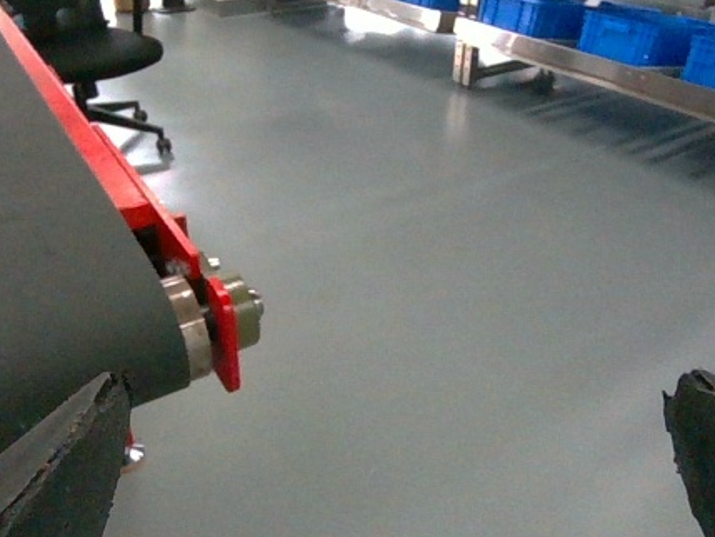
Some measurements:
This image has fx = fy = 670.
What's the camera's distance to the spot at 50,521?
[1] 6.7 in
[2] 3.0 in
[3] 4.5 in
2
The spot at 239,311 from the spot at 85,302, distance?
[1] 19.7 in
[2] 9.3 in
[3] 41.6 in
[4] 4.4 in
4
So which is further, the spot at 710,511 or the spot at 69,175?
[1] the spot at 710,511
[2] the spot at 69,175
2
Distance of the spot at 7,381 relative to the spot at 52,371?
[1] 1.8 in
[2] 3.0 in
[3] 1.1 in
3
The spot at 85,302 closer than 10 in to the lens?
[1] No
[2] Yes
1
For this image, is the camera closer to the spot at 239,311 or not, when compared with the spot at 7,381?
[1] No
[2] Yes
1
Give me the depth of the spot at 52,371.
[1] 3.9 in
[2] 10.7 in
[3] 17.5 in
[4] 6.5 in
3
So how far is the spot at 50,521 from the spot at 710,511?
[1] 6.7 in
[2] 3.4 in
2
